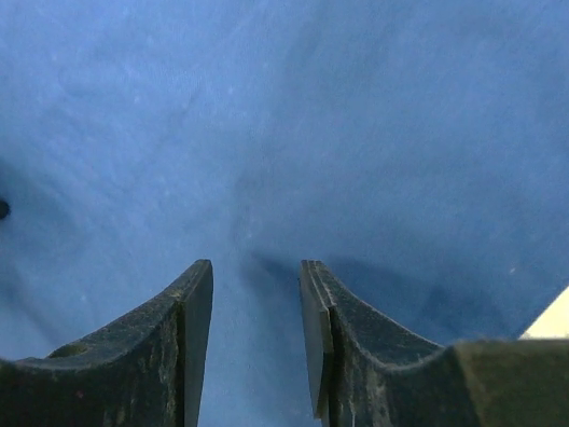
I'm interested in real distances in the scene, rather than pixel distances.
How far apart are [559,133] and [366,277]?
7.6 cm

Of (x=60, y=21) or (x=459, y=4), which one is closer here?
(x=459, y=4)

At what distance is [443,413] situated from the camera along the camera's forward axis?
0.037m

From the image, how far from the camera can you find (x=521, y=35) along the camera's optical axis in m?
0.124

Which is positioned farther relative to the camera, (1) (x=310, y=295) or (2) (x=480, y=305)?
(2) (x=480, y=305)

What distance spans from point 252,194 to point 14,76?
12.3 cm

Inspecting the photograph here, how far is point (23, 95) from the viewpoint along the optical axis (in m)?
0.186

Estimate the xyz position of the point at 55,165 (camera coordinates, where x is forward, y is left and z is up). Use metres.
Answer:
(0.190, 0.104, 0.022)

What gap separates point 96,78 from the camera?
17.3 centimetres

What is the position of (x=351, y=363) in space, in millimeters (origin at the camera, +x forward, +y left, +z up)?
(61, -10, -21)

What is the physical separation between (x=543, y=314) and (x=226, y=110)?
135 millimetres

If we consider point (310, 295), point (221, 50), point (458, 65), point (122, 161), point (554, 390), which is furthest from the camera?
point (122, 161)

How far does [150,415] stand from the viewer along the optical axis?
0.227ft

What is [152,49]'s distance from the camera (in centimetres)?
16.2

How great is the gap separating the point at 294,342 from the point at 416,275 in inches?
2.23

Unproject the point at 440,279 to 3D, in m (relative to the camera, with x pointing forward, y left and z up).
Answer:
(0.149, -0.054, -0.023)

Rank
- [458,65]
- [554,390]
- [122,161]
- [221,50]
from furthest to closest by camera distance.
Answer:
1. [122,161]
2. [221,50]
3. [458,65]
4. [554,390]

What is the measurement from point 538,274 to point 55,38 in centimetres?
20.4

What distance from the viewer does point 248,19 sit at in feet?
0.486

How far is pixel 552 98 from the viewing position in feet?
0.412

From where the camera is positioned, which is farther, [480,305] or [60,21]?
[60,21]

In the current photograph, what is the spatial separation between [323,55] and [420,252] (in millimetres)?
75

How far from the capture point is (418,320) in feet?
0.507
